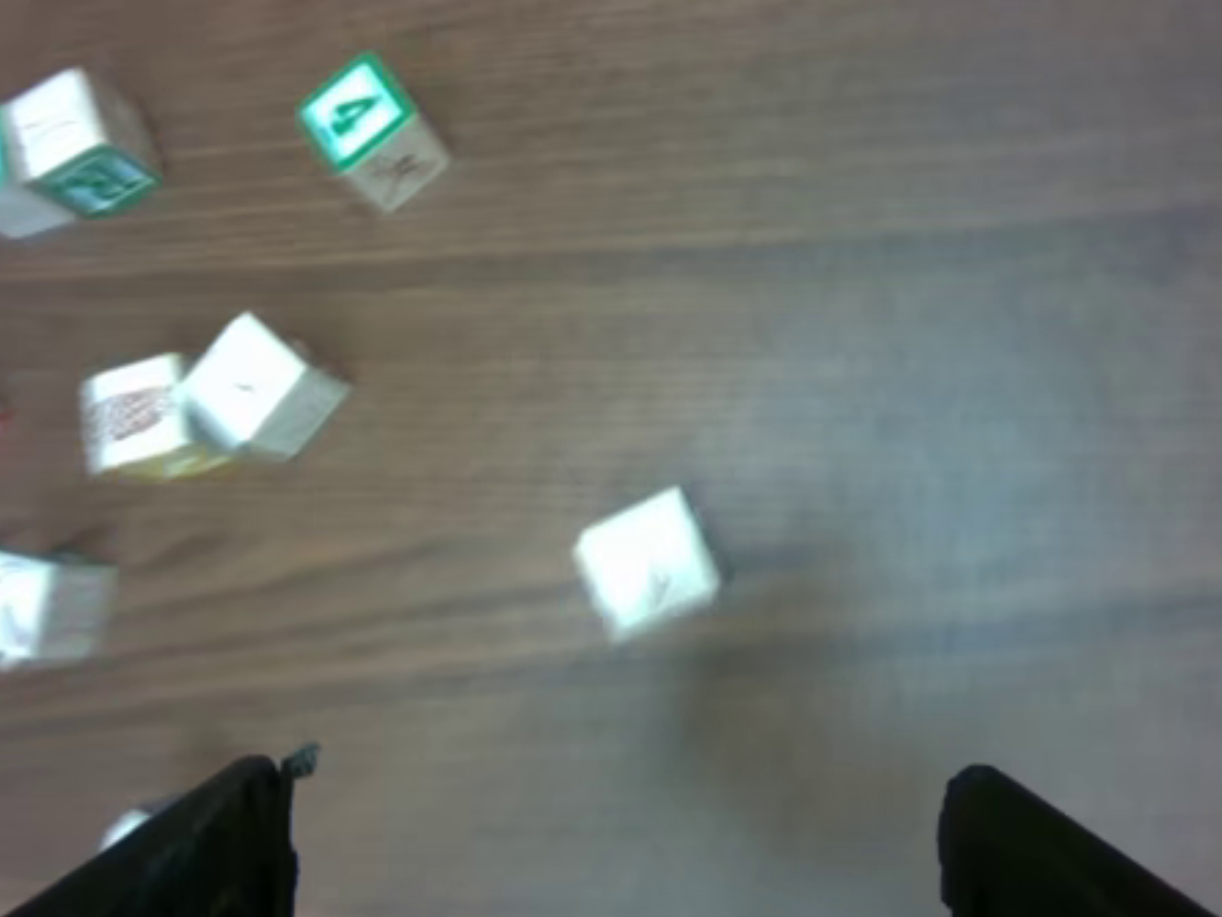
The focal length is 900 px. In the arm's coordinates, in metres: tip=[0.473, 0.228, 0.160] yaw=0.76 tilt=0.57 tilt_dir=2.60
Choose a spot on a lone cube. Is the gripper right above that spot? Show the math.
Lone cube: pixel (648, 563)
Spot straight below the gripper: (738, 684)
Offset right in the picture ~ -0.022 m
Offset up in the picture ~ 0.033 m
Picture right, in the arm's axes = (cos(yaw), sin(yaw)) = (cos(0.76), sin(0.76)) = (0.725, 0.689)
Picture up, in the arm's axes = (-sin(yaw), cos(yaw)) = (-0.689, 0.725)
Move = offset right * picture right + offset up * picture up = -0.022 * (0.725, 0.689) + 0.033 * (-0.689, 0.725) = (-0.039, 0.009) m
Target = tip + move = (0.473, 0.228) + (-0.039, 0.009) = (0.434, 0.237) m
Distance to move = sqrt((-0.039)**2 + 0.009**2) = 0.040 m
Lined up (within 0.02 m)? 0.040 >= 0.02, so no
